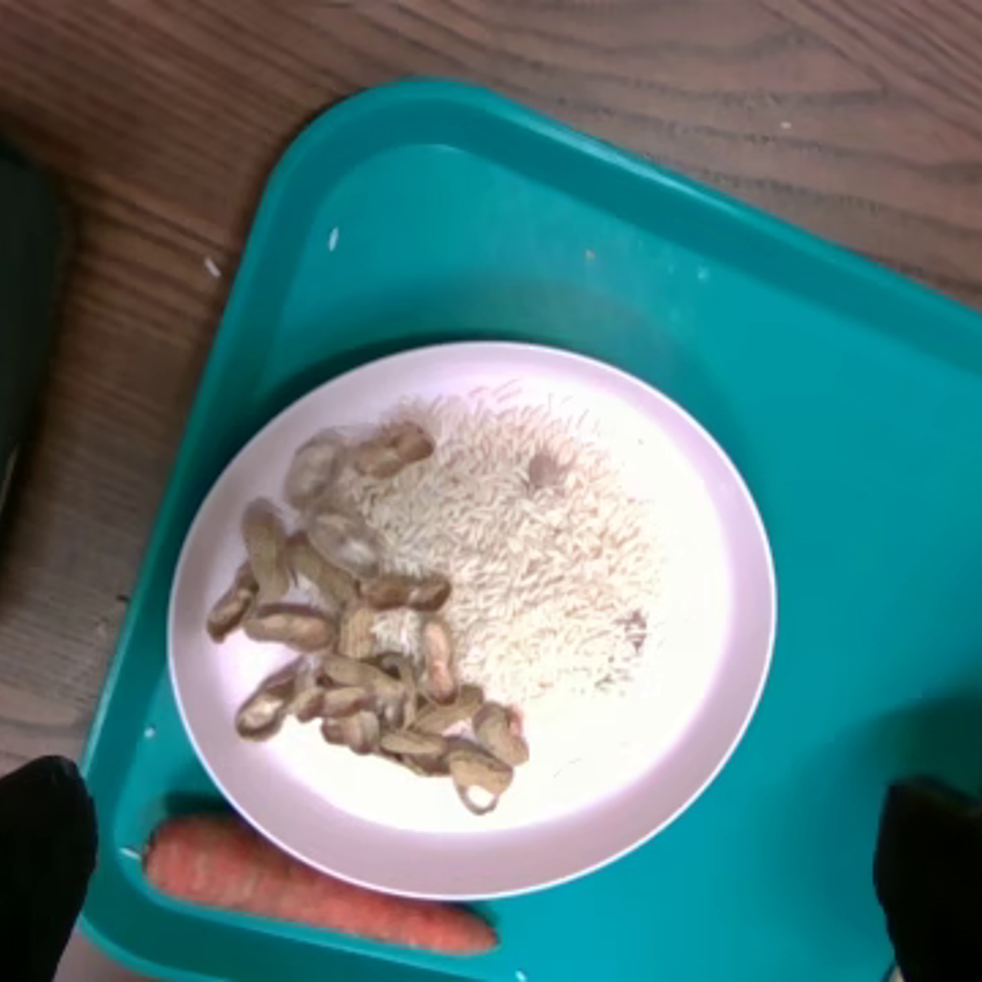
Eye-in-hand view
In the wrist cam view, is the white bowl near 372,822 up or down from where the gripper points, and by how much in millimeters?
Around 158 mm down, I think.
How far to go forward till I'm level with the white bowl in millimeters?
Approximately 147 mm.
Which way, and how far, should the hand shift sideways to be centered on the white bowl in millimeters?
Best guess: 38 mm left.
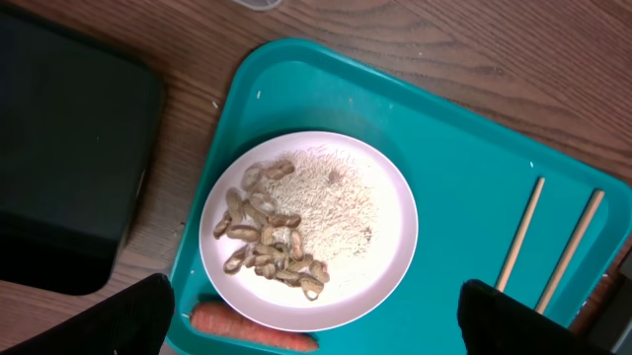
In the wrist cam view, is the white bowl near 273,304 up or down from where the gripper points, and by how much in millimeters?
Around 164 mm down, I think.
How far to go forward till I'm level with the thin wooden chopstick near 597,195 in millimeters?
Approximately 207 mm.
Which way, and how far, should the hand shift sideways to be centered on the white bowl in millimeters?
Best guess: 40 mm left.
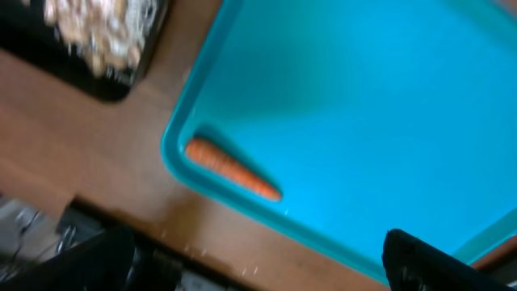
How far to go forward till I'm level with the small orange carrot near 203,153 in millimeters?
Approximately 172 mm.
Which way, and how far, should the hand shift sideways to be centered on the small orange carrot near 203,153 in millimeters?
Best guess: 57 mm left.
